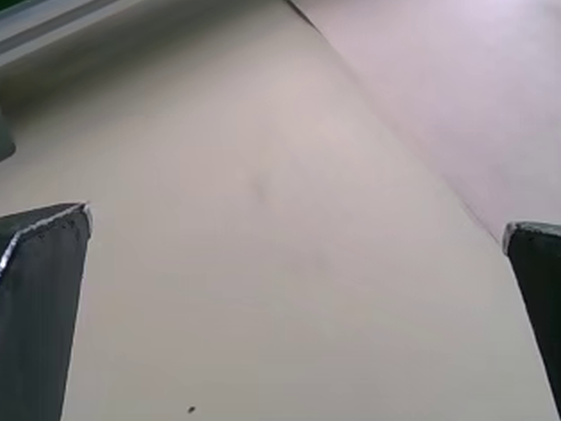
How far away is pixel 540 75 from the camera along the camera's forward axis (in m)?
0.38

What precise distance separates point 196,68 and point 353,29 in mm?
97

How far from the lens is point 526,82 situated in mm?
379

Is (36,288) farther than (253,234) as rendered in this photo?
No

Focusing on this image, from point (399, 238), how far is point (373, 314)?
43 mm

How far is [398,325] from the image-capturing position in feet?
0.88

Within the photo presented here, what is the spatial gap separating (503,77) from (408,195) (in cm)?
10.9

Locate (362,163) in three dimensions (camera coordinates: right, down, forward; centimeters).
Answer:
(3.8, -2.2, 33.2)

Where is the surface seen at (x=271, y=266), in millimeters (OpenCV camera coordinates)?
(-3, 22, 284)

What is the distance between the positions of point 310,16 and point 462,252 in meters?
0.19

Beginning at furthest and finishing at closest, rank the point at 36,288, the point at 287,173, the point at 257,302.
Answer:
the point at 287,173 > the point at 257,302 > the point at 36,288

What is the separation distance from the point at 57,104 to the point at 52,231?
290 millimetres

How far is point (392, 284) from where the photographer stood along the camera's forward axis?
0.922ft

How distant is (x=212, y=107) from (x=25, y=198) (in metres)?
0.10

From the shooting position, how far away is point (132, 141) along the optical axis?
0.34 m

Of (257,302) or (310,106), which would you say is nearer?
(257,302)

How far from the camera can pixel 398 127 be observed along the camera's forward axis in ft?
1.15

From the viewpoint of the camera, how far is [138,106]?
1.170ft

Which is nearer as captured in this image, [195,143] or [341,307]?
[341,307]

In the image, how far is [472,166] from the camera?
334 mm

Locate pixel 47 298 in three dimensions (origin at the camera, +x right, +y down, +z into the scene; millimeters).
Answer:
(-28, 10, 83)

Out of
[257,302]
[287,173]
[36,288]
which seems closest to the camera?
[36,288]

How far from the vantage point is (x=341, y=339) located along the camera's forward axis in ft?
0.86
